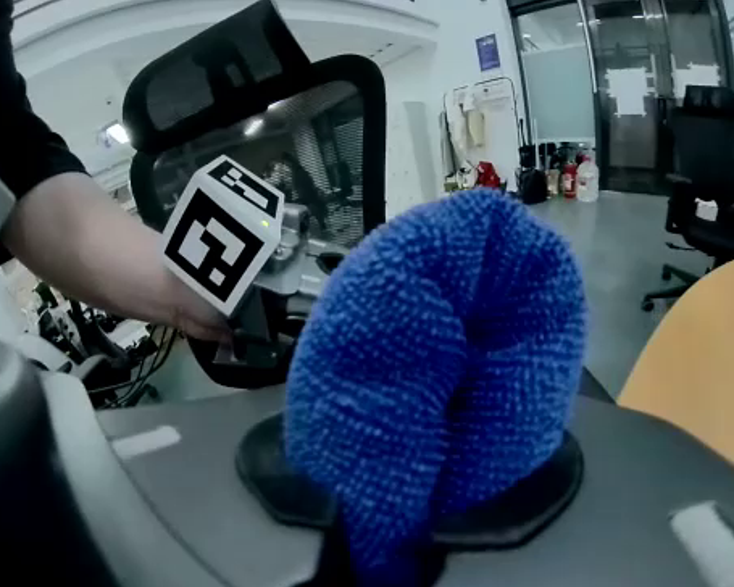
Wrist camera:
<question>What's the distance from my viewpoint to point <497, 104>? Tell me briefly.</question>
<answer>Point <497, 104> appears at a camera distance of 211.4 cm.</answer>
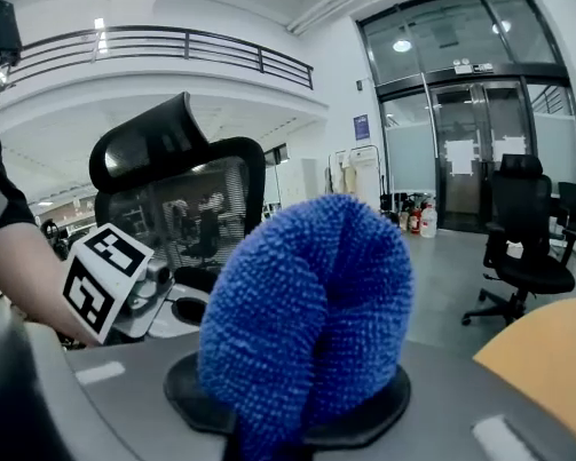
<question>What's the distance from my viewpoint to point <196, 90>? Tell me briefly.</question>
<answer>Point <196, 90> appears at a camera distance of 169.7 cm.</answer>
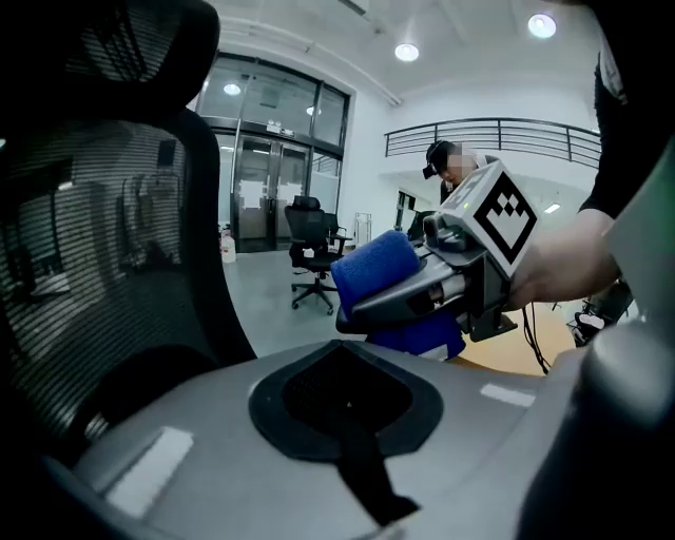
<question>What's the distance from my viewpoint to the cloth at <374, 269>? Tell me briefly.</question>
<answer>The cloth at <374, 269> appears at a camera distance of 15.5 cm.</answer>
